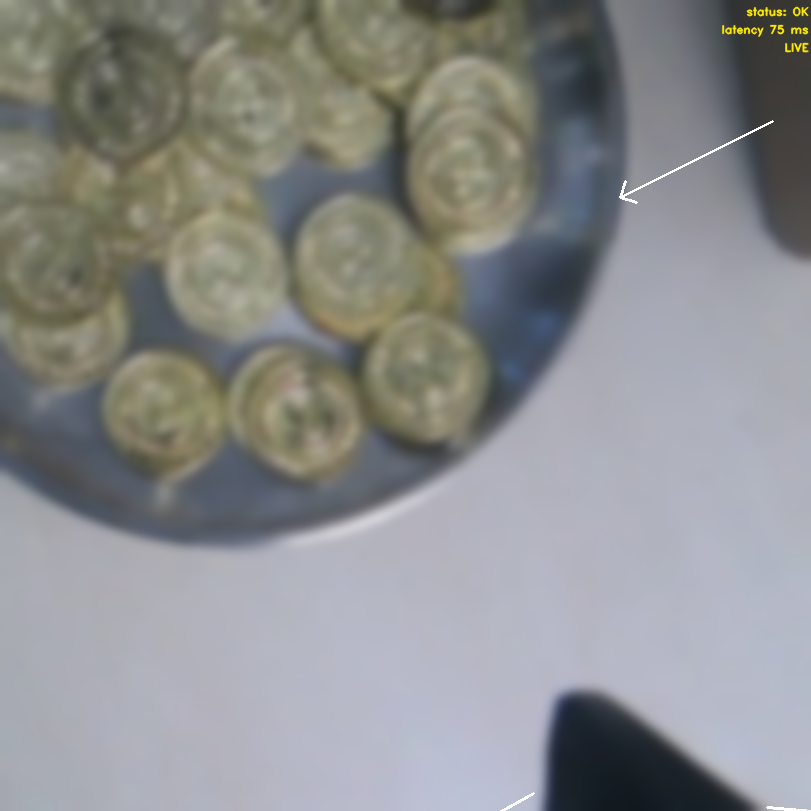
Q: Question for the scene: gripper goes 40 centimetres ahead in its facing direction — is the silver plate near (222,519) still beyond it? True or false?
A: False.
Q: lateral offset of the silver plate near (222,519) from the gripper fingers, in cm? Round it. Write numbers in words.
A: One centimetre to the left.
